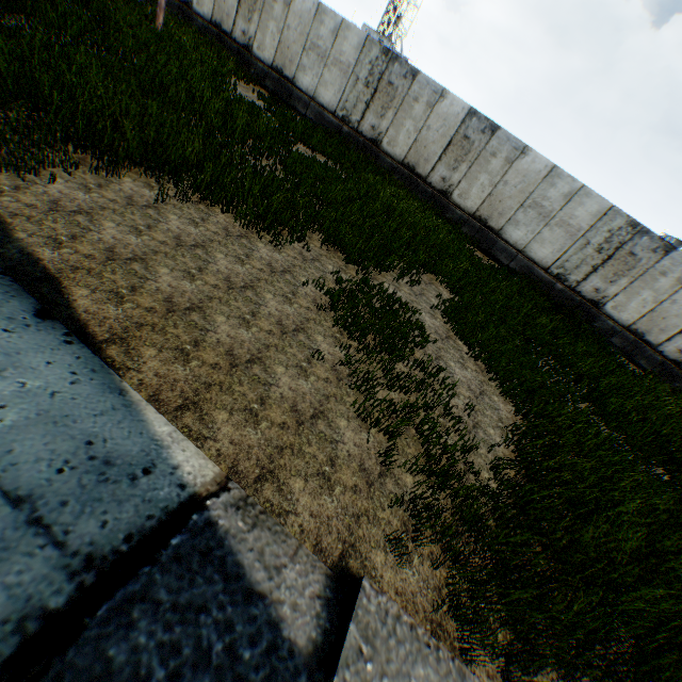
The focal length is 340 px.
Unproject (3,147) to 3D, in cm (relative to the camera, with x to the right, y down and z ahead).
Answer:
(-428, -245, 432)

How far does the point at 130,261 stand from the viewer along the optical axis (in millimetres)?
4223

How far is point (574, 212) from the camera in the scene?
12453 millimetres

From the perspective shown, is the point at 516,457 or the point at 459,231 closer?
the point at 516,457

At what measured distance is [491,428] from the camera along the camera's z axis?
5.55m

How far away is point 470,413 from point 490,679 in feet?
10.7

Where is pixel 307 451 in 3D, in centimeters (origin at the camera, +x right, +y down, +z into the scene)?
(-35, 116, 358)

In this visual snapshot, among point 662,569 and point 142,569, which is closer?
point 142,569

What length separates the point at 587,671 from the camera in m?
3.19

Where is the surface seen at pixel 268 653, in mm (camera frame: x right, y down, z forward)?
(-457, 1958, 2135)

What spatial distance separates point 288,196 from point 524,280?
31.1ft

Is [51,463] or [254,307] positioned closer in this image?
[51,463]

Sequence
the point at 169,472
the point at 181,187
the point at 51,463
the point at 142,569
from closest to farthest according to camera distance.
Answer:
1. the point at 142,569
2. the point at 51,463
3. the point at 169,472
4. the point at 181,187

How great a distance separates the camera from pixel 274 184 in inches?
292

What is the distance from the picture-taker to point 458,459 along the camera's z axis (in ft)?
14.0

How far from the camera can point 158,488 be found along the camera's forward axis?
254 cm

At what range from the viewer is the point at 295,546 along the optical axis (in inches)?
113

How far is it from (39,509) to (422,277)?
8.29 meters

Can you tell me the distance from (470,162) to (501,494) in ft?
42.4

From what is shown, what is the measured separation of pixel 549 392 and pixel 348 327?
4580 millimetres

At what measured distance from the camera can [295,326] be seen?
194 inches

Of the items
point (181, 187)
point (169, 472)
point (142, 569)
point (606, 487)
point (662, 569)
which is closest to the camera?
point (142, 569)

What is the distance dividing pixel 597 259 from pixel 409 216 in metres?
7.50
